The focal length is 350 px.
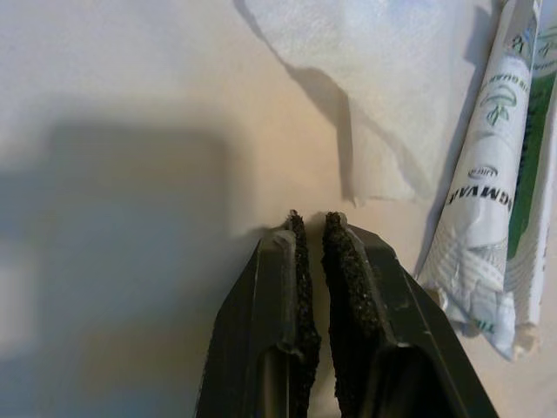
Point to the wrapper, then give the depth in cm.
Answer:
(492, 219), 10.2 cm

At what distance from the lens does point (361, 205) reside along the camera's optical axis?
0.356 feet

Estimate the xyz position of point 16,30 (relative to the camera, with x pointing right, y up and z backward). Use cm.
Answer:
(-5.8, 3.9, -7.8)

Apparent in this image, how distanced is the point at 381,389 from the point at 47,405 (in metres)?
0.070

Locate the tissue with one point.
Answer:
[365, 95]

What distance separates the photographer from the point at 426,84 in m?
0.110

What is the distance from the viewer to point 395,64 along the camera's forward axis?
103 mm

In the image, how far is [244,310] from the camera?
0.065 meters

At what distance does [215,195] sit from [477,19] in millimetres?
111

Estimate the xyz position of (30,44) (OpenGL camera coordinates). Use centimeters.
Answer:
(-5.5, 3.6, -7.8)

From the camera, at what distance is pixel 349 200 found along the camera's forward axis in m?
0.107

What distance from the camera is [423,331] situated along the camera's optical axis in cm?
6.1

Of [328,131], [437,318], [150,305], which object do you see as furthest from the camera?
[328,131]

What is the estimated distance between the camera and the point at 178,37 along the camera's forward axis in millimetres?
90

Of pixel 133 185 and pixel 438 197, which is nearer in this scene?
pixel 133 185

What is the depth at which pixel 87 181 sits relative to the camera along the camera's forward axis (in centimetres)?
8.2

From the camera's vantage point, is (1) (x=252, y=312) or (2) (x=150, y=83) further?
(2) (x=150, y=83)

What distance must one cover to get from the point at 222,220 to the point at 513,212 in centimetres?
9.1
